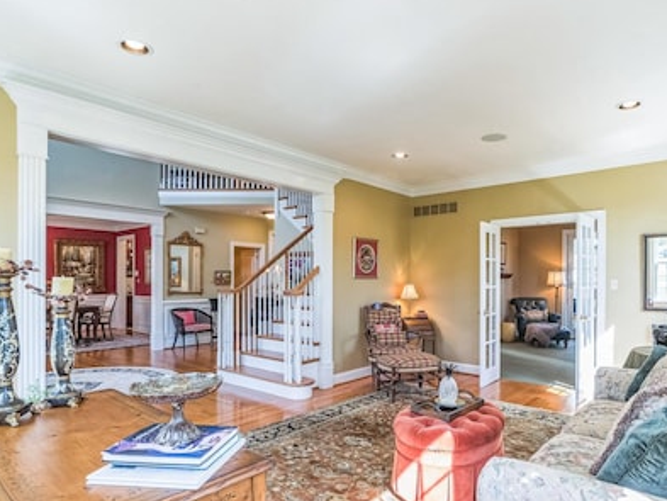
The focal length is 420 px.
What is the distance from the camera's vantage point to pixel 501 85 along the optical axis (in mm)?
2951

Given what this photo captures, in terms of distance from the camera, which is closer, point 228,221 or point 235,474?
point 235,474

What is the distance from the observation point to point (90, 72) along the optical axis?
3071 mm

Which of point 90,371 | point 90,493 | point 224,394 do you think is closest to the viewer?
point 90,493

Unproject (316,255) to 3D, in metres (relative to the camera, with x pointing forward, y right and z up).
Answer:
(5.14, -0.17, -0.08)

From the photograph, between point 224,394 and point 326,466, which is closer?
point 326,466

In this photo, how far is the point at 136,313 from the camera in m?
9.64

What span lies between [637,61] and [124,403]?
341cm

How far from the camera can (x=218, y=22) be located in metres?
2.43

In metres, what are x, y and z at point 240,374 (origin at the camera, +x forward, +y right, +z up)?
(5.03, -1.06, -1.47)

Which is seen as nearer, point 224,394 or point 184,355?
point 224,394

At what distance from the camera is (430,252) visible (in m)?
6.04

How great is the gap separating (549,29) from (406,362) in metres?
3.26

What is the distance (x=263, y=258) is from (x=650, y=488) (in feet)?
30.2

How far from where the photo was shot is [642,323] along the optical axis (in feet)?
13.4

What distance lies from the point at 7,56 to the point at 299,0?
1992 millimetres

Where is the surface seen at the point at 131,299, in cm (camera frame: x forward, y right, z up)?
(981, -440, -113)

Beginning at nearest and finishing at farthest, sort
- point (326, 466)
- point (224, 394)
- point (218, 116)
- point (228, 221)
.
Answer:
point (326, 466)
point (218, 116)
point (224, 394)
point (228, 221)

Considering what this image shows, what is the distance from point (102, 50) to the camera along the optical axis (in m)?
2.78

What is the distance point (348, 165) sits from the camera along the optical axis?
5.17 m

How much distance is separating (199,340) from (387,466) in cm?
640

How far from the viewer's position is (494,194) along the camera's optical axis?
5.39 metres

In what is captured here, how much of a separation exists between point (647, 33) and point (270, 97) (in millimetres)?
2470
